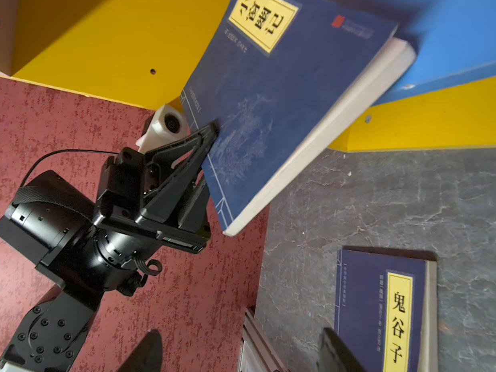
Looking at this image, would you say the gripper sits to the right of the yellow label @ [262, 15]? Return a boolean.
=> False
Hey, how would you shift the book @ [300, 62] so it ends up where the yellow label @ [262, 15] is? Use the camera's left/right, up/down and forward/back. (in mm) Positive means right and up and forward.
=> [-17, 50, 41]
